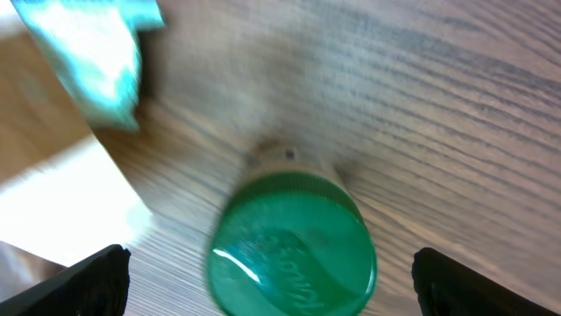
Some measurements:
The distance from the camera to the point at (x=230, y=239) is 106 mm.
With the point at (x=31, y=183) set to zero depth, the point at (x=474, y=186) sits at 73 mm.
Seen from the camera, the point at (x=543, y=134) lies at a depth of 176 mm.
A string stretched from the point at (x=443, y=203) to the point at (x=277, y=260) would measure 137 mm.
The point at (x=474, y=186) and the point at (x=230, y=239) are 167 mm apart.
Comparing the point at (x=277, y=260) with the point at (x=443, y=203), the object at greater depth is the point at (x=443, y=203).
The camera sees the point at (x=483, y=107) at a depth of 172 mm.
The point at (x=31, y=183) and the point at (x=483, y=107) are 235 mm apart.
